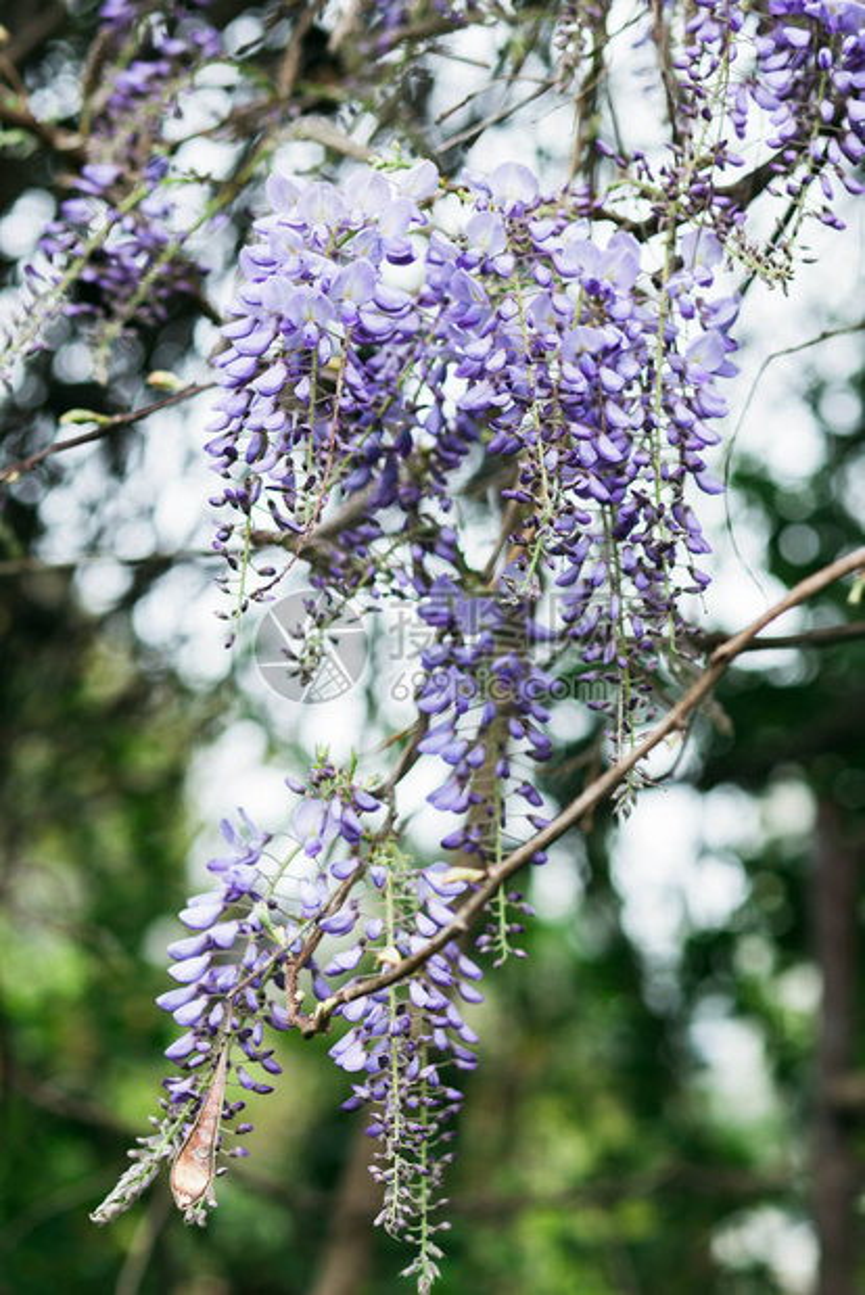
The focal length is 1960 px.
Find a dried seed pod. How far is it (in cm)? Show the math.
Pixel: (201, 1145)
Opposite edges: (182, 1210), (226, 1045)
Size in the image = √((226 − 182)² + (1210 − 1045)²) = 171 px
Physical size ≈ 8.5 cm
Distance from the camera = focal length × physical size ÷ size in the image = 1960 × 8.5 ÷ 171 = 97.4 cm
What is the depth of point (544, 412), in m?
1.038
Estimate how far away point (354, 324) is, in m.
1.014
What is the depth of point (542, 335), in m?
1.040
